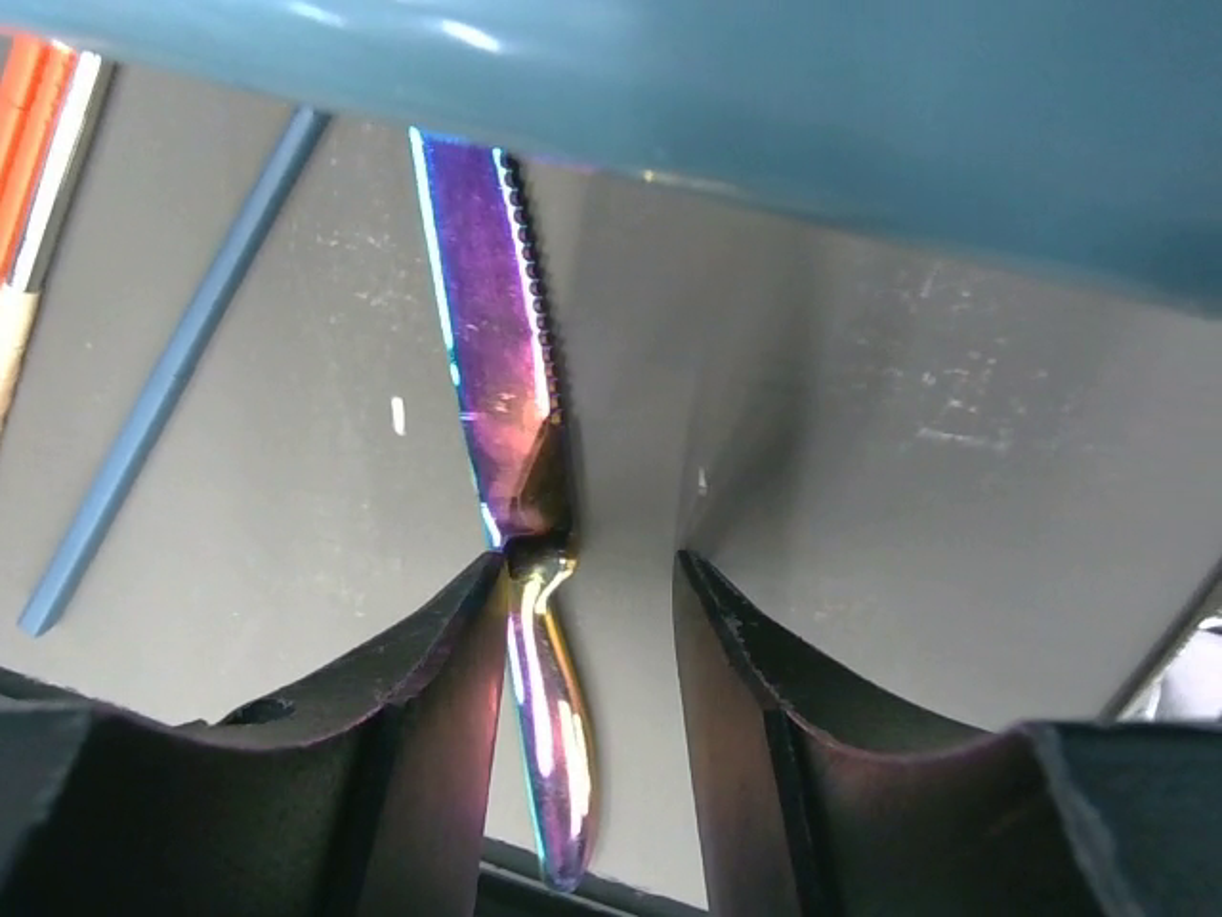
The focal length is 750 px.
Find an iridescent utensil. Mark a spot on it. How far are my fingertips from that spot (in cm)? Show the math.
Where the fingertips would meet: pixel (592, 566), depth ≈ 14.9 cm
Iridescent utensil: pixel (472, 195), depth ≈ 12.7 cm
Forward = object depth - fingertip depth = 12.7 - 14.9 = -2.2 cm
Right of the fingertips ≈ -2.0 cm
Down from the fingertips ≈ -6.6 cm
Total distance = sqrt(forward^2 + right^2 + down^2) = sqrt((-2.2)^2 + (-2.0)^2 + (-6.6)^2) = 7.2 cm
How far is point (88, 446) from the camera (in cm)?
17.2
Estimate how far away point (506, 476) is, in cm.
14.8
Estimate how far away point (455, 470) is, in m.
0.153
